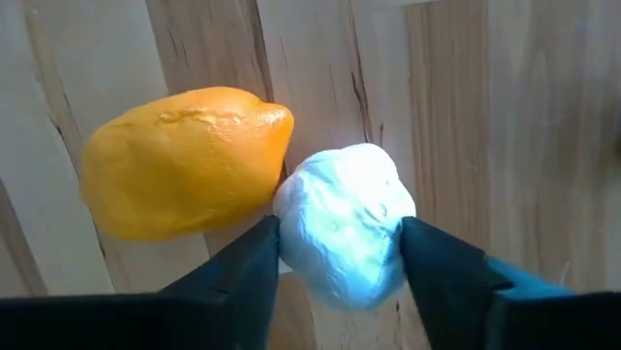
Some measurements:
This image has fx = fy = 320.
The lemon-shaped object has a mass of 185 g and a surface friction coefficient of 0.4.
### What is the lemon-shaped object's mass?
185 g

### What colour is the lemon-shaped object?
It is yellow-orange.

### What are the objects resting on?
They are on a wooden surface with visible grain and light and darker strips.

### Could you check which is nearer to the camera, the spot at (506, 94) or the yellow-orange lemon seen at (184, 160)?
The yellow-orange lemon seen at (184, 160).

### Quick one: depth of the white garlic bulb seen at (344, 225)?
9.5 cm.

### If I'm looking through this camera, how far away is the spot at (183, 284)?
6.2 cm.

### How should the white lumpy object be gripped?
Grip it gently and evenly from both sides, since its rounded, uneven shape could slip.

